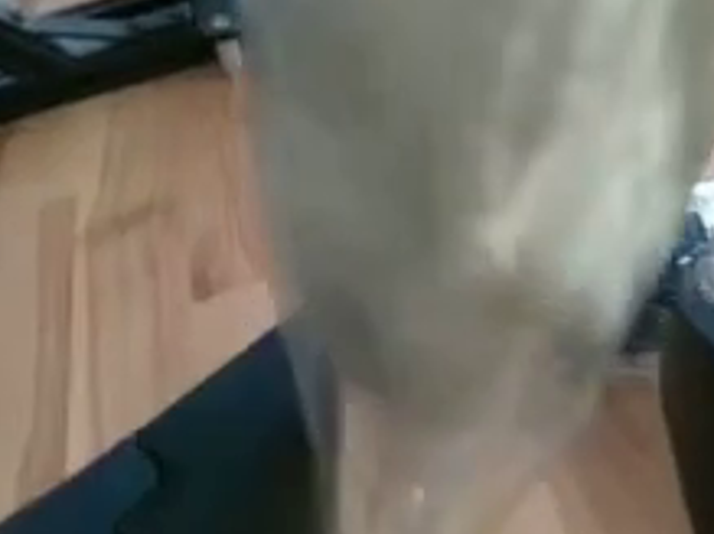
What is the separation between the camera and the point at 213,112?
18.90 inches

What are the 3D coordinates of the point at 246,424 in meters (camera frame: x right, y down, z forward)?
(-0.008, 0.011, 0.078)

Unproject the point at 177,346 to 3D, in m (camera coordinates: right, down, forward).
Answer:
(-0.060, 0.026, 0.364)

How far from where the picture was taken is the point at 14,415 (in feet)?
1.174

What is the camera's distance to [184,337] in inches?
14.47

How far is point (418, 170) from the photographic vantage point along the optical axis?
71 millimetres

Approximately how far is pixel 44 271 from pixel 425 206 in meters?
0.367

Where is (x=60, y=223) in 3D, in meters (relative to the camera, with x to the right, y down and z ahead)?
(-0.120, -0.019, 0.439)

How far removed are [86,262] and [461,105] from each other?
0.361 m

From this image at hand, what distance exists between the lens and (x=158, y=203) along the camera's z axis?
433 millimetres

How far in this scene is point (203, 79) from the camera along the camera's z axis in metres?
0.508

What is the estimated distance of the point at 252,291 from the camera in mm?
377

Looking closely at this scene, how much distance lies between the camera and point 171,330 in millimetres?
371

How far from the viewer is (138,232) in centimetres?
42.1

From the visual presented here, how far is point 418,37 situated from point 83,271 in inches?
14.05

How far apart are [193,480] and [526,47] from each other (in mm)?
36
